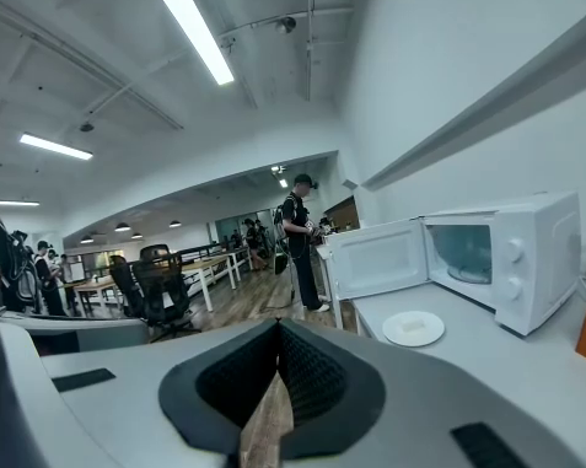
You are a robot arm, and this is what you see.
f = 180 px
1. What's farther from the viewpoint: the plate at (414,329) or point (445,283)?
point (445,283)
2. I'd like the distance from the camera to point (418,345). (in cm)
33.9
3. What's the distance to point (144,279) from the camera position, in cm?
152.1
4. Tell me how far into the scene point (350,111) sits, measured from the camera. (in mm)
2312
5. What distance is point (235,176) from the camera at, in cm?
308.8
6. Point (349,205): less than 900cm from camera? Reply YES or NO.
YES
